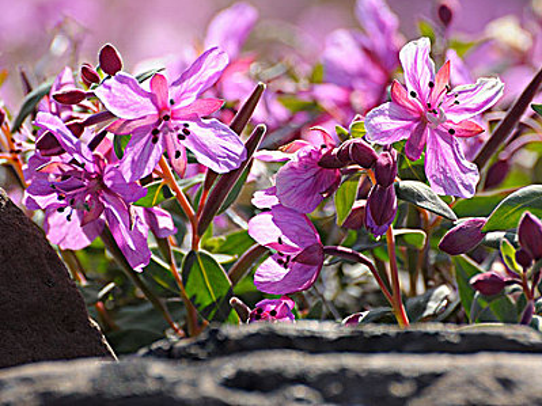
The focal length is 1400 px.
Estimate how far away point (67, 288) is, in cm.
38.2
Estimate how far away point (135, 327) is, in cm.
44.2
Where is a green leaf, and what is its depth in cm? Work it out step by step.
Location: (208, 287)
Opposite edges: (190, 251), (228, 322)
Apparent span = √((228 − 190)² + (322 − 251)²) = 81 px
True span ≈ 2.3 cm
Distance = focal length × true span ÷ apparent span = 1400 × 2.3 ÷ 81 = 39.8 cm
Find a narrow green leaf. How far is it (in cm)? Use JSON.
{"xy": [519, 207], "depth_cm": 39.5}
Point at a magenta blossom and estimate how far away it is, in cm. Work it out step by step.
Location: (434, 118)
Opposite edges: (408, 44), (463, 197)
Apparent span = √((463 − 408)² + (197 − 44)²) = 163 px
True span ≈ 4.6 cm
Distance = focal length × true span ÷ apparent span = 1400 × 4.6 ÷ 163 = 39.5 cm
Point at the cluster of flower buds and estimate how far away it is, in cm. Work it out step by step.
Location: (379, 189)
Opposite edges: (353, 139), (383, 232)
Apparent span = √((383 − 353)² + (232 − 139)²) = 98 px
True span ≈ 2.6 cm
Distance = focal length × true span ÷ apparent span = 1400 × 2.6 ÷ 98 = 37.1 cm
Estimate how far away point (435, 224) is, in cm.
43.0
